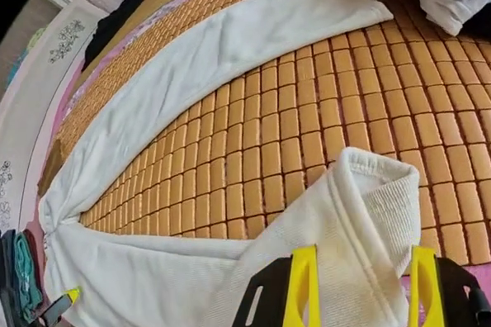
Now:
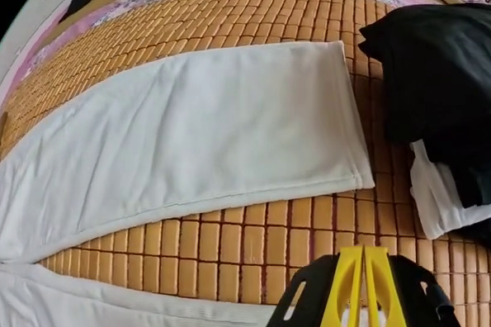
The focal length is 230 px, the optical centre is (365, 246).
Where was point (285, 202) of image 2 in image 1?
[326, 41]
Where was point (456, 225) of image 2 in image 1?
[467, 14]
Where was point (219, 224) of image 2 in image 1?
[278, 67]
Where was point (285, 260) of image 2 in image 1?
[334, 70]
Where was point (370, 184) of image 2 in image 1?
[390, 17]
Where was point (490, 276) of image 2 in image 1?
out of view
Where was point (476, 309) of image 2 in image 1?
out of view
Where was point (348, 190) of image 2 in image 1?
[373, 23]
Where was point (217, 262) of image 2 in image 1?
[278, 88]
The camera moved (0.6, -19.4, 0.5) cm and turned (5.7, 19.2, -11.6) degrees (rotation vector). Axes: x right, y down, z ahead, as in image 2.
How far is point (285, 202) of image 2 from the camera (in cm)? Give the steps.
Match in image 1: (326, 41)
Lens distortion: too large to triangulate
Depth by eye ≈ 21.1 cm
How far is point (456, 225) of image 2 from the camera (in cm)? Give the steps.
Match in image 1: (467, 14)
Lens distortion: too large to triangulate
Depth by eye ≈ 21.0 cm
